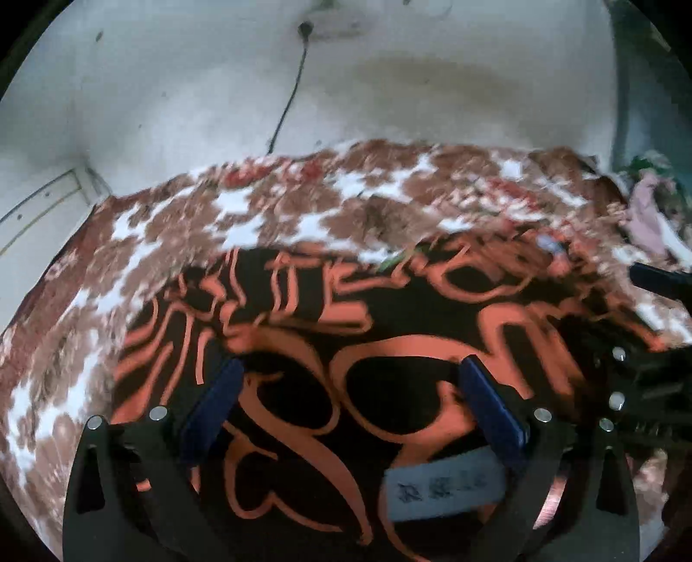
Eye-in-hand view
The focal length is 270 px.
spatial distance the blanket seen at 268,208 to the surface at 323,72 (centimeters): 41.5
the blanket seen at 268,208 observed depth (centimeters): 49.4
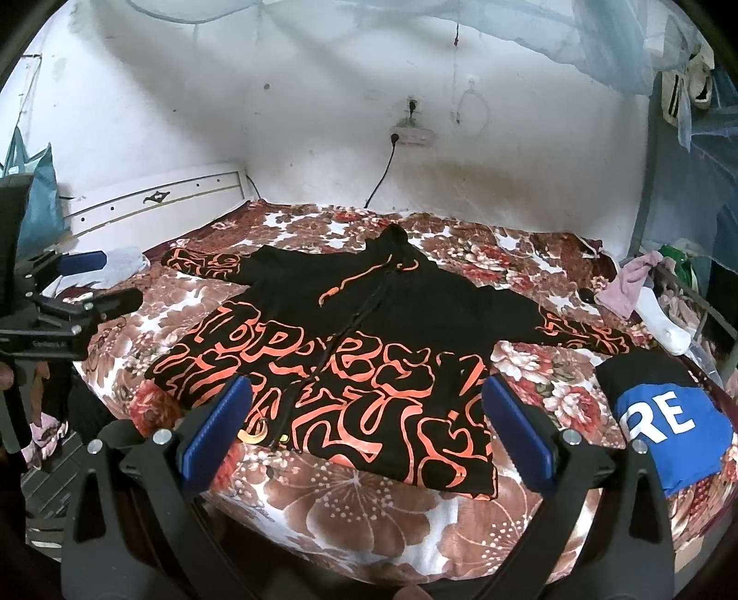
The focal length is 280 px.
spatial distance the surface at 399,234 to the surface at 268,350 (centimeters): 69.7
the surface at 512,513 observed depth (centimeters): 23.1
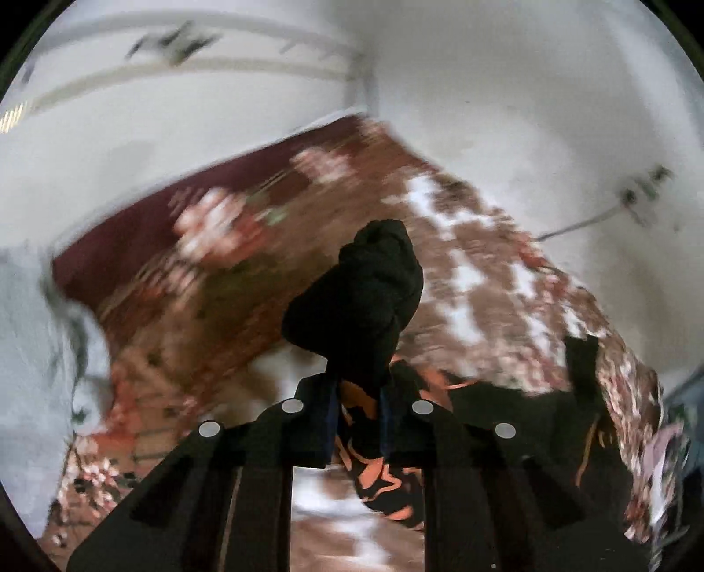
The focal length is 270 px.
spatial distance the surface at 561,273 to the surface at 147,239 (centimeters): 100.7
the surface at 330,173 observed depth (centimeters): 45.9
